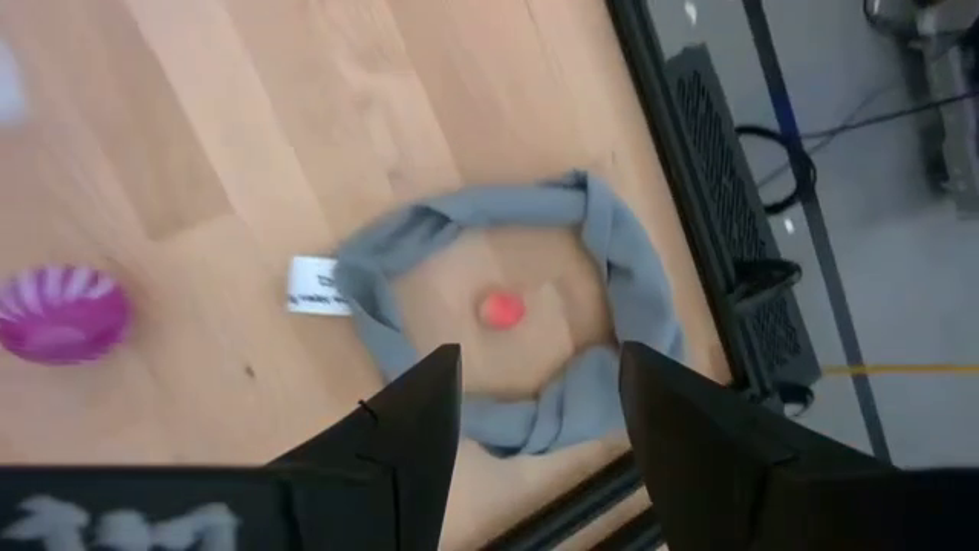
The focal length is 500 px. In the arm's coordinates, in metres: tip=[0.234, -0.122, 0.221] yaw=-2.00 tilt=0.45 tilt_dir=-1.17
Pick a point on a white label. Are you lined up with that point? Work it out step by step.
White label: pixel (314, 296)
Where the gripper would land: (396, 295)
Gap right in the image ≈ -0.052 m
Gap up in the image ≈ 0.001 m
Image right, in the arm's axes = (cos(yaw), sin(yaw)) = (cos(-2.00), sin(-2.00)) = (-0.416, -0.909)
Image up, in the arm's axes = (-sin(yaw), cos(yaw)) = (0.909, -0.416)
Move = gap right × image right + gap up × image up = -0.052 × (-0.416, -0.909) + 0.001 × (0.909, -0.416) = (0.023, 0.047) m
New position = tip + move = (0.234, -0.122) + (0.023, 0.047) = (0.257, -0.075) m
Length of the move = √(0.023² + 0.047²) = 0.052 m
Lined up (within 0.02 m)? 0.052 ≥ 0.02, so no
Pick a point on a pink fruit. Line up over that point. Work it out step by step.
Pink fruit: pixel (63, 300)
Where the gripper would land: (396, 295)
Gap right in the image ≈ -0.170 m
Gap up in the image ≈ 0.003 m
Image right, in the arm's axes = (cos(yaw), sin(yaw)) = (cos(-2.00), sin(-2.00)) = (-0.416, -0.909)
Image up, in the arm's axes = (-sin(yaw), cos(yaw)) = (0.909, -0.416)
Move = gap right × image right + gap up × image up = -0.170 × (-0.416, -0.909) + 0.003 × (0.909, -0.416) = (0.073, 0.153) m
New position = tip + move = (0.234, -0.122) + (0.073, 0.153) = (0.307, 0.031) m
Length of the move = √(0.073² + 0.153²) = 0.170 m
Lined up to begin with (within 0.02 m)? 0.170 ≥ 0.02, so no
